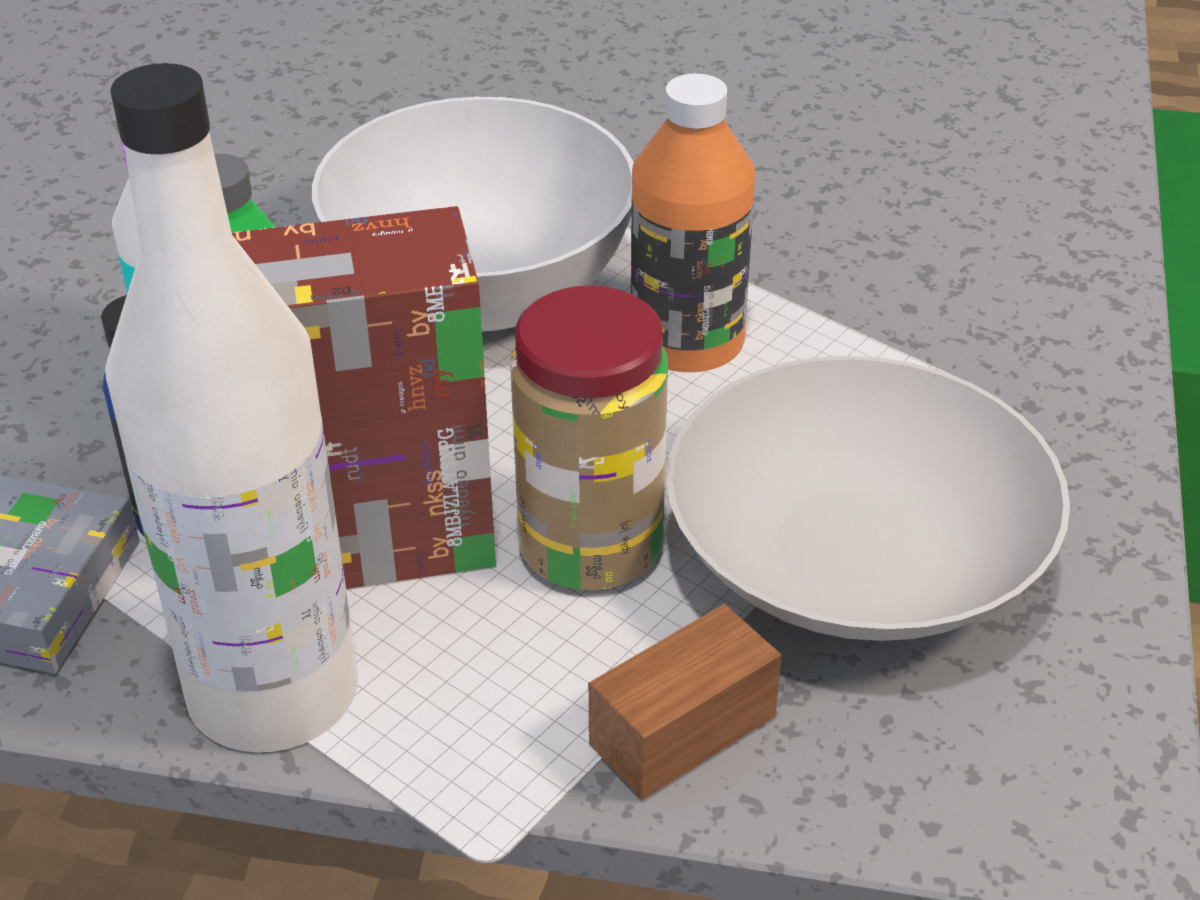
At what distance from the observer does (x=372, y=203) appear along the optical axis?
1.010m

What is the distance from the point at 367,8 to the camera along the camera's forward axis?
1.255 metres

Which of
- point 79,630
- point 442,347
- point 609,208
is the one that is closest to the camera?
point 442,347

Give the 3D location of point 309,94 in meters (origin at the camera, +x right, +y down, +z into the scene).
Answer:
(-0.192, -0.235, 1.167)

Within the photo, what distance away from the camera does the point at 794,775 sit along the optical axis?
0.749 metres

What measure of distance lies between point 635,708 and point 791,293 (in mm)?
354

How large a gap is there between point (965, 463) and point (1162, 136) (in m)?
1.524

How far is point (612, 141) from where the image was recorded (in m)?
0.988

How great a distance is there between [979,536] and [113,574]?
0.409 metres

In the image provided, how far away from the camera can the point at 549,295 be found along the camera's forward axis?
0.777m

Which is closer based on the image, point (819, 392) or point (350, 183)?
point (819, 392)

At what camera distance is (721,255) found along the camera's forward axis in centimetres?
90.0

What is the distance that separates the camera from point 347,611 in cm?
75.4

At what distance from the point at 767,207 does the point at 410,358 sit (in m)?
0.384

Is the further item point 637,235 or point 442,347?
point 637,235

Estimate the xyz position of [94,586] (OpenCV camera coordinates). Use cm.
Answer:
(-23.2, 6.3, 81.2)

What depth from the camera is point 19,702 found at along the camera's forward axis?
780 mm

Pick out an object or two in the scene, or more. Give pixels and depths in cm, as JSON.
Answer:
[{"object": "jar", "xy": [589, 436], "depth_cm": 75.6}, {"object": "bottle", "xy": [224, 444], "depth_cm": 64.1}]
